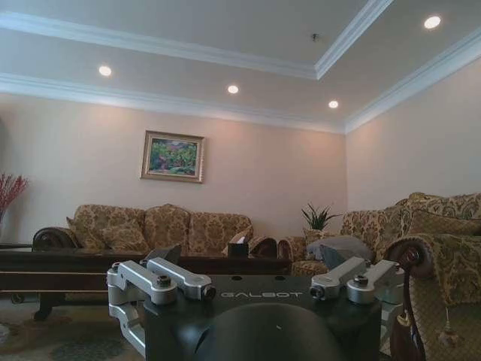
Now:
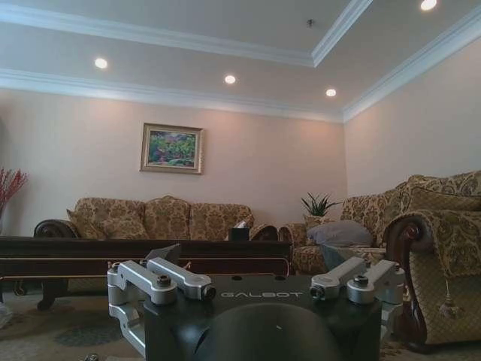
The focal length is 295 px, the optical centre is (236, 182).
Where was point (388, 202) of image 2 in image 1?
[388, 219]
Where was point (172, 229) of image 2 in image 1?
[171, 238]
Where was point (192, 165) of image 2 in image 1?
[192, 173]
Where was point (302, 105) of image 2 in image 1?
[304, 116]
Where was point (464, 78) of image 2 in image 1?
[466, 96]
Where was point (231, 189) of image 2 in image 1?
[232, 198]
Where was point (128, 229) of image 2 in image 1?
[127, 237]
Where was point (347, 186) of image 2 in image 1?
[348, 199]
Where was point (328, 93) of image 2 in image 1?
[331, 105]
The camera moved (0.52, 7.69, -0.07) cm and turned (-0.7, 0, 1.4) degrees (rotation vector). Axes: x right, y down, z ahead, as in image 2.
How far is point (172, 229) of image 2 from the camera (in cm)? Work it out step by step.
Same point in image 1: (171, 238)
Lens distortion: small
Corrected for the turn = (171, 238) rotated by (0.7, 0, -1.4) degrees = (172, 236)
Parallax in y = 236 - 229 = 7 px, too small to triangulate
Estimated depth ≈ 340.9 cm
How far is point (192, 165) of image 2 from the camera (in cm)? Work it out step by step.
Same point in image 1: (192, 173)
Lens distortion: small
Corrected for the turn = (192, 173) rotated by (0.7, 0, -1.4) degrees = (192, 170)
Parallax in y = 170 - 165 = 5 px, too small to triangulate
Estimated depth ≈ 392.7 cm
